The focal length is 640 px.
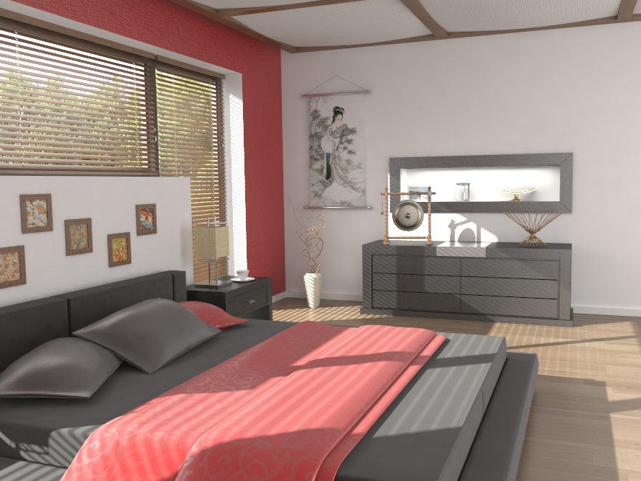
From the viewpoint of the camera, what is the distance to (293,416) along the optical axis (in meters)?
2.16

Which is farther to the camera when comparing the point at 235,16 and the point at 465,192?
the point at 465,192

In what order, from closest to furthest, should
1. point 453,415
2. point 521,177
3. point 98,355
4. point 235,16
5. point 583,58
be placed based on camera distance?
1. point 453,415
2. point 98,355
3. point 235,16
4. point 583,58
5. point 521,177

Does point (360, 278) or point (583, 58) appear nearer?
point (583, 58)

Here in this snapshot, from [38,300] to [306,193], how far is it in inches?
134

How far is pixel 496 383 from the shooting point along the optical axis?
122 inches

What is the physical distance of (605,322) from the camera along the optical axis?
507 cm

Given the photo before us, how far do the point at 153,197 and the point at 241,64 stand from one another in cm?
183

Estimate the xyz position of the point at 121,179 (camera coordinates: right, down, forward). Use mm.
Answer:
(-1232, -380, 3984)

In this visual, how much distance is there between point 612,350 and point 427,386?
224 cm

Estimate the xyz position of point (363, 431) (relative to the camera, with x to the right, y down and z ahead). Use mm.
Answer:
(139, 626, 2093)

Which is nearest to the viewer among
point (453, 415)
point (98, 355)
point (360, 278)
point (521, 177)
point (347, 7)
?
point (453, 415)

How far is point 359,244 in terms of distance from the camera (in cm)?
614

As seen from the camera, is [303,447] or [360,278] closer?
[303,447]

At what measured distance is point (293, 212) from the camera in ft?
19.6

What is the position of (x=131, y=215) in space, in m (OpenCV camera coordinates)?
(-1.20, -0.16, 4.08)

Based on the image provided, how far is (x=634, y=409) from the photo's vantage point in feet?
10.3

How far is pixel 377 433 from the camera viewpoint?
6.98 ft

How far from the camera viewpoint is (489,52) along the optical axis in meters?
5.54

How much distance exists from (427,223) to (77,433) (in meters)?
4.19

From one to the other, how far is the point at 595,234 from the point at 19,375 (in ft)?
14.9

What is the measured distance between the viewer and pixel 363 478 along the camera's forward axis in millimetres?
1809

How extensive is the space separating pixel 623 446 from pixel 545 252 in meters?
2.43
